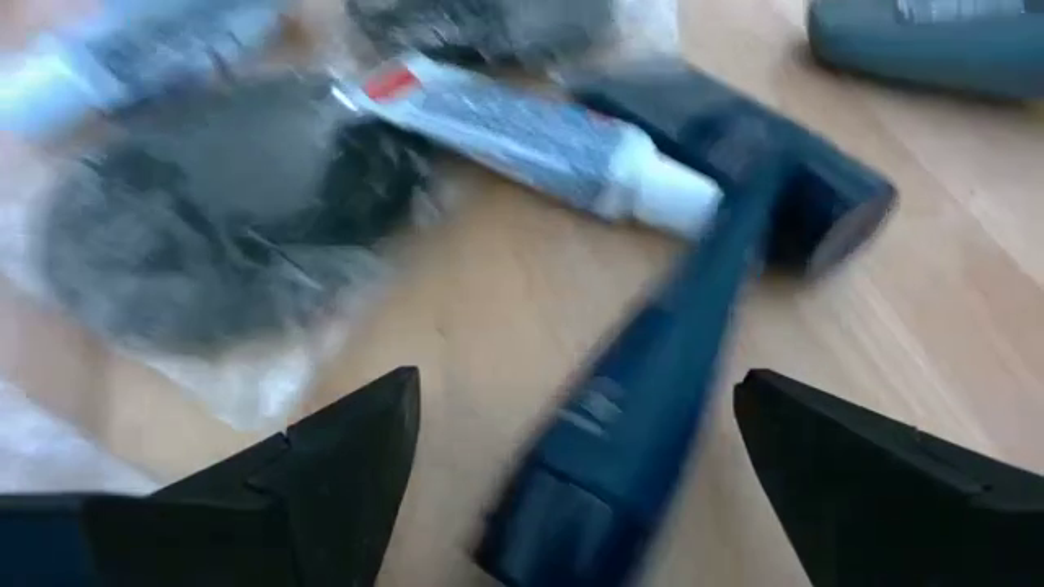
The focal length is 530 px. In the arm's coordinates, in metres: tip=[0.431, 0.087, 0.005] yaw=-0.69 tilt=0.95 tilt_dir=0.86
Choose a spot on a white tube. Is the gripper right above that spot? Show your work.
White tube: at (522, 137)
Going straight down, the gripper lands at: (576, 386)
Error right in the image ≈ -0.012 m
Error up in the image ≈ 0.065 m
Image right, in the arm's axes = (cos(yaw), sin(yaw)) = (cos(-0.69), sin(-0.69)) = (0.771, -0.637)
Image up, in the arm's axes = (-sin(yaw), cos(yaw)) = (0.637, 0.771)
Move = error right × image right + error up × image up = -0.012 × (0.771, -0.637) + 0.065 × (0.637, 0.771) = (0.032, 0.058) m
Goal = tip + move = (0.431, 0.087) + (0.032, 0.058) = (0.463, 0.145) m
Length of the move = √(0.032² + 0.058²) = 0.066 m
Lined up (within 0.02 m)? 0.066 ≥ 0.02, so no
